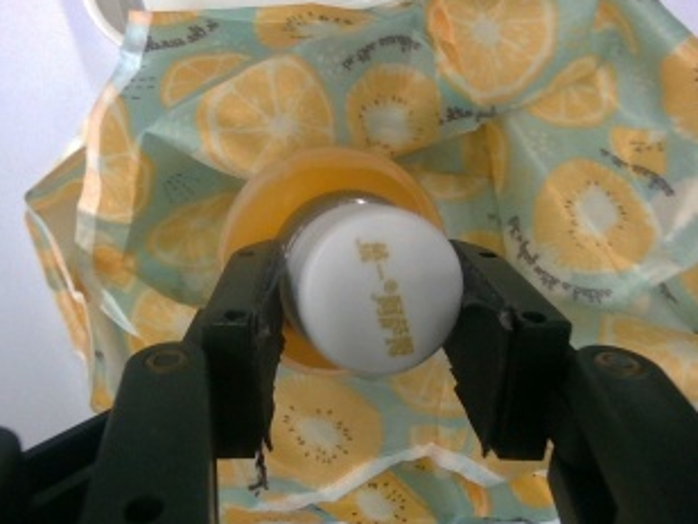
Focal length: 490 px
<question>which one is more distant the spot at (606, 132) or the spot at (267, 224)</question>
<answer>spot at (606, 132)</answer>
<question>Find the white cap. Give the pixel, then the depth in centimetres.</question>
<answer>(376, 287), 8.5 cm</answer>
